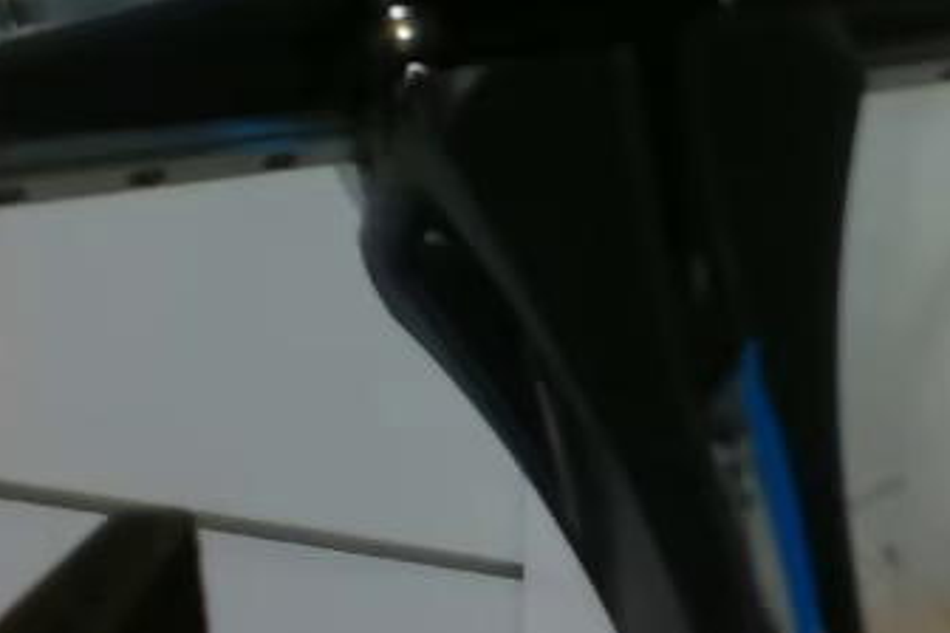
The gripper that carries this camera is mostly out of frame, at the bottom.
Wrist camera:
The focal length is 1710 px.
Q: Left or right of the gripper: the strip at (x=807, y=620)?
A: Right
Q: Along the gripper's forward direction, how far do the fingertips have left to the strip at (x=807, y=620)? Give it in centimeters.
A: 4.7 cm
